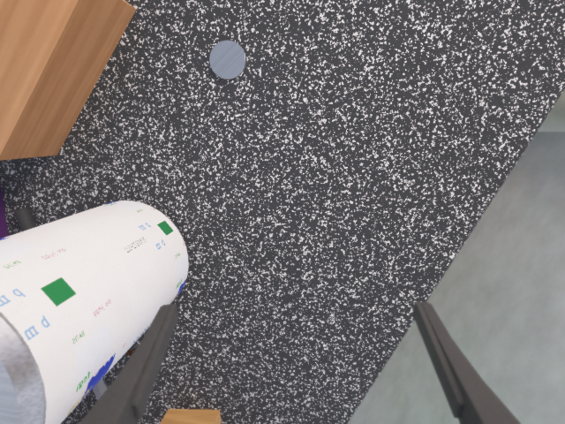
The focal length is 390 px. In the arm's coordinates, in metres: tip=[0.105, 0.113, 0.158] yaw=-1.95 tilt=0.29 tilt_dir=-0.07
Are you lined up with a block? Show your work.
Block: at (51, 67)
Where the gripper would land: (311, 219)
Error right in the picture ≈ -0.111 m
Error up in the picture ≈ 0.075 m
Picture right, in the arm's axes = (cos(yaw), sin(yaw)) = (cos(-1.95), sin(-1.95)) = (-0.370, -0.929)
Picture up, in the arm's axes = (-sin(yaw), cos(yaw)) = (0.929, -0.370)
Move = error right * picture right + error up * picture up = -0.111 * (-0.370, -0.929) + 0.075 * (0.929, -0.370) = (0.111, 0.075) m
New position = tip + move = (0.105, 0.113) + (0.111, 0.075) = (0.216, 0.188) m
Length of the move = sqrt(0.111^2 + 0.075^2) = 0.134 m
Lined up (within 0.02 m)? 0.134 >= 0.02, so no
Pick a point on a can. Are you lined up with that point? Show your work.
Can: at (80, 303)
Where the gripper would land: (311, 219)
Error right in the picture ≈ -0.071 m
Error up in the picture ≈ -0.007 m
Picture right, in the arm's axes = (cos(yaw), sin(yaw)) = (cos(-1.95), sin(-1.95)) = (-0.370, -0.929)
Picture up, in the arm's axes = (-sin(yaw), cos(yaw)) = (0.929, -0.370)
Move = error right * picture right + error up * picture up = -0.071 * (-0.370, -0.929) + (-0.007) * (0.929, -0.370) = (0.020, 0.069) m
New position = tip + move = (0.105, 0.113) + (0.020, 0.069) = (0.125, 0.182) m
Length of the move = sqrt(0.020^2 + 0.069^2) = 0.072 m
Lined up (within 0.02 m)? 0.072 >= 0.02, so no
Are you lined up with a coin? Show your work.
Coin: at (228, 59)
Where the gripper would land: (311, 219)
Error right in the picture ≈ -0.040 m
Error up in the picture ≈ 0.082 m
Picture right, in the arm's axes = (cos(yaw), sin(yaw)) = (cos(-1.95), sin(-1.95)) = (-0.370, -0.929)
Picture up, in the arm's axes = (-sin(yaw), cos(yaw)) = (0.929, -0.370)
Move = error right * picture right + error up * picture up = -0.040 * (-0.370, -0.929) + 0.082 * (0.929, -0.370) = (0.091, 0.007) m
New position = tip + move = (0.105, 0.113) + (0.091, 0.007) = (0.196, 0.120) m
Length of the move = sqrt(0.091^2 + 0.007^2) = 0.091 m
Lined up (within 0.02 m)? 0.091 >= 0.02, so no
